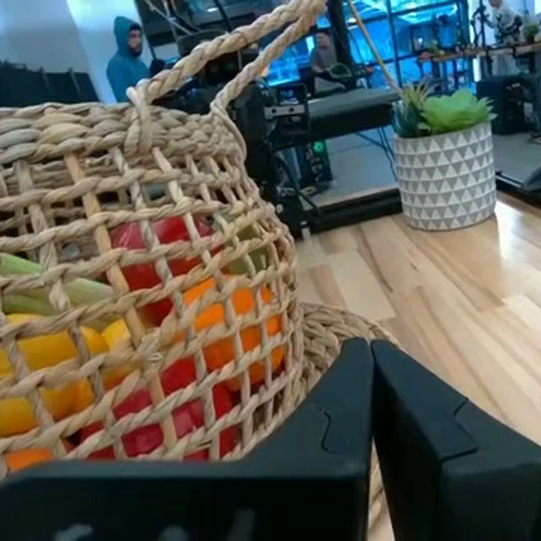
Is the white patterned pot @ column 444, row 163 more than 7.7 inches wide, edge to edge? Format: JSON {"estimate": false}
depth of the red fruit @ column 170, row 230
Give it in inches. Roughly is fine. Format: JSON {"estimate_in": 10}
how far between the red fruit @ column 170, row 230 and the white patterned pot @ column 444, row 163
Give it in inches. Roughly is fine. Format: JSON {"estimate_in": 17}
